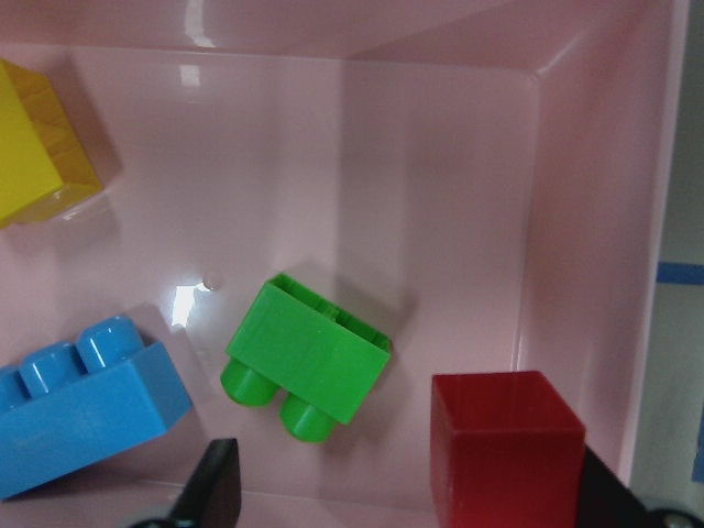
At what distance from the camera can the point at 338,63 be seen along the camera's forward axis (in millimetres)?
245

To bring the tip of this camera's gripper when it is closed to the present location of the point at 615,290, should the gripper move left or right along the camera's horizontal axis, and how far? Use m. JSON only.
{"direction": "right", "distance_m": 0.073}

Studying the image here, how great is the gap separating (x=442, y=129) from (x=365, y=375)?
121 millimetres

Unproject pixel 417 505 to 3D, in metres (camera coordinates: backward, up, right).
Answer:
(-0.262, -0.124, 0.032)

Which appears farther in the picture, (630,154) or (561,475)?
(630,154)

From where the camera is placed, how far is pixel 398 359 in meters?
0.26

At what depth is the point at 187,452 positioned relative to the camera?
10.49 inches

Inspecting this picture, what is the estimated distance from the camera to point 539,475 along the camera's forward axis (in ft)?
0.42

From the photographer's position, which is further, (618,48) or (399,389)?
(399,389)

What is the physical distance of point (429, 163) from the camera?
24.7 centimetres

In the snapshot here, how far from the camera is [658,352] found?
0.822 feet

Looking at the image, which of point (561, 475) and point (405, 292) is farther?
point (405, 292)

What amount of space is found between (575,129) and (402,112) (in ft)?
0.26

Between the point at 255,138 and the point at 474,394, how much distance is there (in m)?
0.17

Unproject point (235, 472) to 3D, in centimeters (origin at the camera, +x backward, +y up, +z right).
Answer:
(-14.3, -5.8, -3.3)

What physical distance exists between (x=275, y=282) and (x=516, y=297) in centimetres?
11.7

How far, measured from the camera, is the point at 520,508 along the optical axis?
0.13 m

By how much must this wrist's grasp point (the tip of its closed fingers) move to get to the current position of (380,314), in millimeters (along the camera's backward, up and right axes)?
(-94, 33, 1)

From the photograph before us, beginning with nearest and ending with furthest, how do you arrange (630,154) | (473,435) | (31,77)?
(473,435), (630,154), (31,77)

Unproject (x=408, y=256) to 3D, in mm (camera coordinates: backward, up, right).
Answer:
(-251, 4, 27)

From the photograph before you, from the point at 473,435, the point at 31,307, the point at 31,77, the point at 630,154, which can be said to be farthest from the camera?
the point at 31,307

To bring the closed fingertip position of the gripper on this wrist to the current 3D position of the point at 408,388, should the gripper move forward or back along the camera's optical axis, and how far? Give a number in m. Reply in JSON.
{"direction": "forward", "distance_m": 0.097}

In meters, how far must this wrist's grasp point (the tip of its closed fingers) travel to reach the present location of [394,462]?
0.11

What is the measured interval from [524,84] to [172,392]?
225 millimetres

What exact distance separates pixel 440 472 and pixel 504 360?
12.5cm

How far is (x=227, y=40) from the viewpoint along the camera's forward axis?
23.2 cm

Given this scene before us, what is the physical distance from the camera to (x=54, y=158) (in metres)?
0.23
